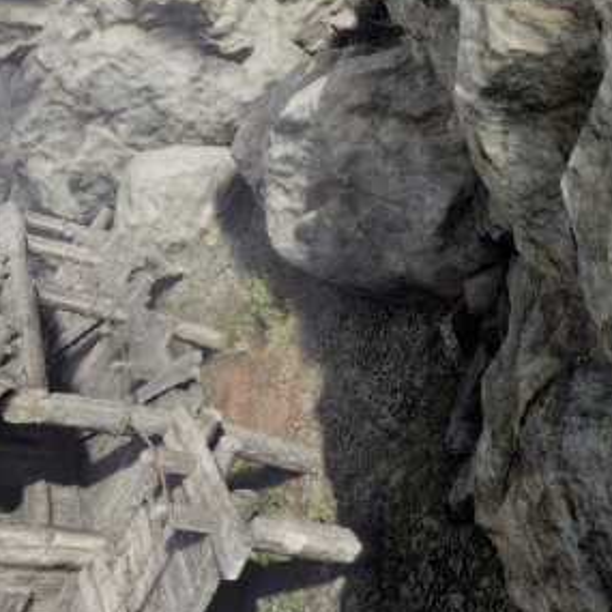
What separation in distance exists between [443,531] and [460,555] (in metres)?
0.46

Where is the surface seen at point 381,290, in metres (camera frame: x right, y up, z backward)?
(1.34, 0.32, -11.92)

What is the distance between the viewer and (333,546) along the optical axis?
10.0 m

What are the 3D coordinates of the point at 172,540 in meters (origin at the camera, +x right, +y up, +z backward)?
(-1.61, -2.95, -10.39)

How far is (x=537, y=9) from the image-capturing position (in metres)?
2.81

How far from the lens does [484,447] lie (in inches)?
243

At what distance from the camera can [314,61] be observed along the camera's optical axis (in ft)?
37.4

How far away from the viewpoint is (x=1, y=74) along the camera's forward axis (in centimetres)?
2143

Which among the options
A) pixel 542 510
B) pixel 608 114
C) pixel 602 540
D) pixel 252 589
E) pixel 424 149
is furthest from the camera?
pixel 252 589

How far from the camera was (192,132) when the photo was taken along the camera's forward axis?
1829 centimetres

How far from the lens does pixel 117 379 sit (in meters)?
14.3

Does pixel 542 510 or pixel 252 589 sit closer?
pixel 542 510

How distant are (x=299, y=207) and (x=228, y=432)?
12.5 ft

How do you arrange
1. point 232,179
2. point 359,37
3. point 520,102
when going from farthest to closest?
point 232,179 > point 359,37 > point 520,102

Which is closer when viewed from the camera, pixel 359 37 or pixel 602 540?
pixel 602 540

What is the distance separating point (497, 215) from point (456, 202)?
2.72 ft

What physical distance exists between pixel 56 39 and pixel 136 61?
7.61 ft

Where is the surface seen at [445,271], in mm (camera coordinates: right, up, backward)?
(2069, 529, -9941)

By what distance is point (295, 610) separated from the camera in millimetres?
11698

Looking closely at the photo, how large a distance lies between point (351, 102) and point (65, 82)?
1189 centimetres

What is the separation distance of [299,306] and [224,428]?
3.33 m

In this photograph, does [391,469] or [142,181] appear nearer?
[391,469]

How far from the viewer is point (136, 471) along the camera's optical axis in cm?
1186
